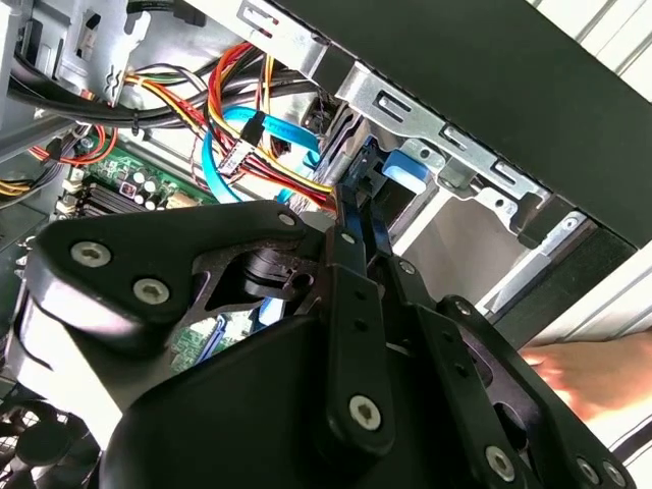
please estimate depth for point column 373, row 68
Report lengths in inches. Depth: 4.6 inches.
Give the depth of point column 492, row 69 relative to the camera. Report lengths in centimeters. 11.5 centimeters or so.
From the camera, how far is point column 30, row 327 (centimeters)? 7.1 centimeters, roughly.
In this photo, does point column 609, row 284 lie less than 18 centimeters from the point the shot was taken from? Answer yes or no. No
